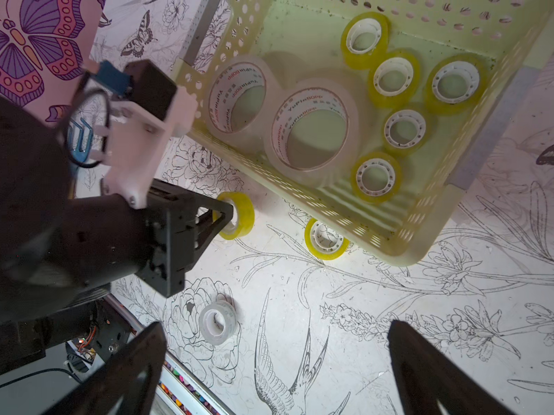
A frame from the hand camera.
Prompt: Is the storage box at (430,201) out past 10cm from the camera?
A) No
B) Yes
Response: B

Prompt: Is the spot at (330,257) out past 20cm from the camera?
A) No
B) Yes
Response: B

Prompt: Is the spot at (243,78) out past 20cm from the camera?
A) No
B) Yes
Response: B

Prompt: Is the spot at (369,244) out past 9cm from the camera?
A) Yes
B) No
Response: A

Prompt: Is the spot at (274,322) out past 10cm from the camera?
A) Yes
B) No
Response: A

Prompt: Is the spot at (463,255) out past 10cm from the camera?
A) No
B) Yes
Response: B

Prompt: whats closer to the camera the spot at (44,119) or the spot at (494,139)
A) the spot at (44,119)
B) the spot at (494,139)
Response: B

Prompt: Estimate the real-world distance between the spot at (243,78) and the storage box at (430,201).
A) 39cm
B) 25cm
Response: B

